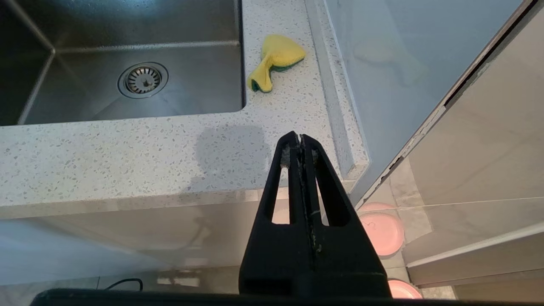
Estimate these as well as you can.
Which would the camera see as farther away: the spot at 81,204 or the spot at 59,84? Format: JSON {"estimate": "spot at 59,84"}
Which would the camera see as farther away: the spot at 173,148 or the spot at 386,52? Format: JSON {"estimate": "spot at 173,148"}
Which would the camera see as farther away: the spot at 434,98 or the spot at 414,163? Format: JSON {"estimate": "spot at 414,163"}
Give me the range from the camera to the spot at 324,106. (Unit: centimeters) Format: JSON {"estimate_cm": 34.8}
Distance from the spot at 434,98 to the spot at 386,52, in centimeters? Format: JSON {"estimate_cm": 7.4}
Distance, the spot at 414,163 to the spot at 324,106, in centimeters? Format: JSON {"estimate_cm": 14.8}
